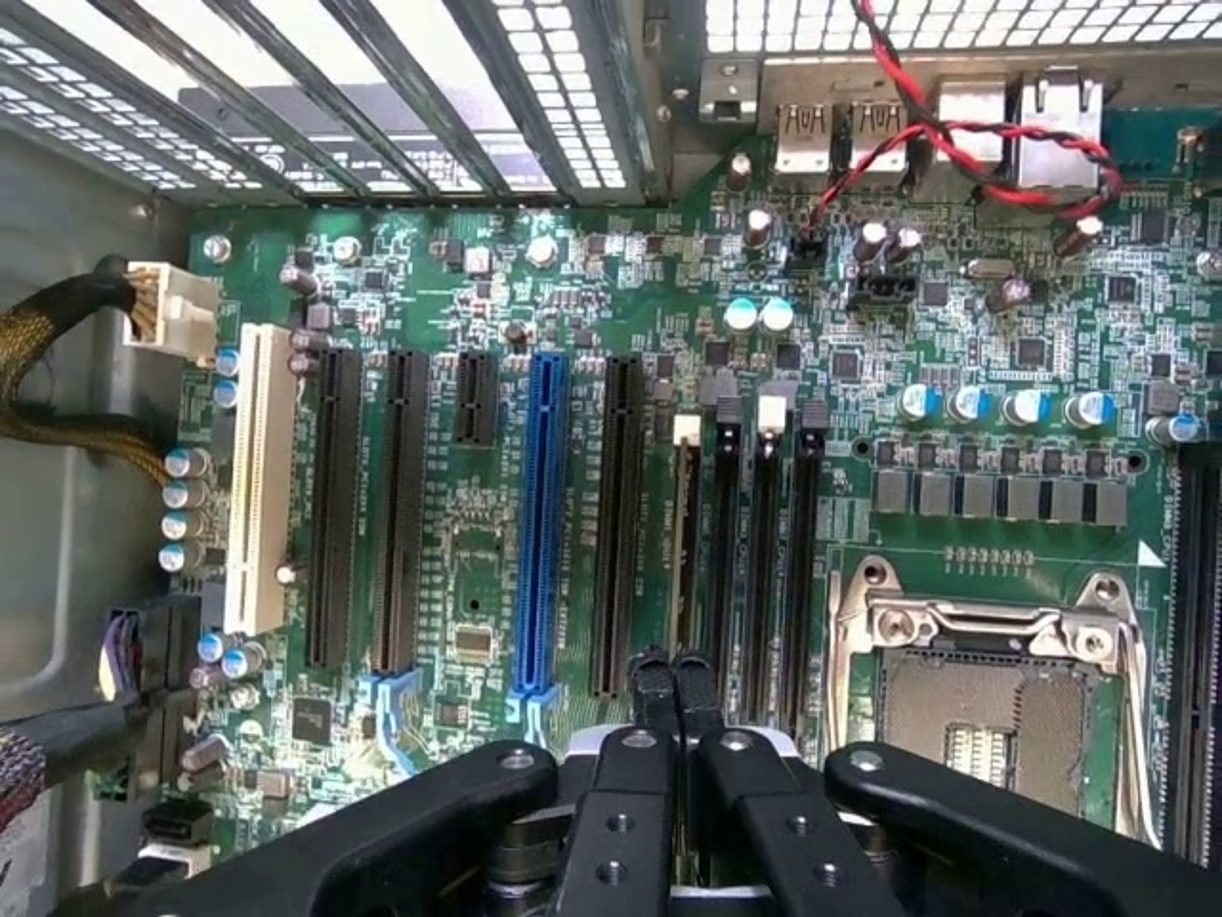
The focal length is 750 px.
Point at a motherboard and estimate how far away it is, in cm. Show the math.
Location: (506, 449)
Opposite edges: (169, 494), (1181, 478)
Span in the image = sqrt((1181 - 169)**2 + (494 - 478)**2) = 1012 px
Physical span ~ 27.0 cm
Depth = focal length * physical span / span in the image = 750 * 27.0 / 1012 = 20.0 cm
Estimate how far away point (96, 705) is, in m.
0.165
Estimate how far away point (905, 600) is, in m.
0.189
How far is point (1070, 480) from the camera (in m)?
0.182
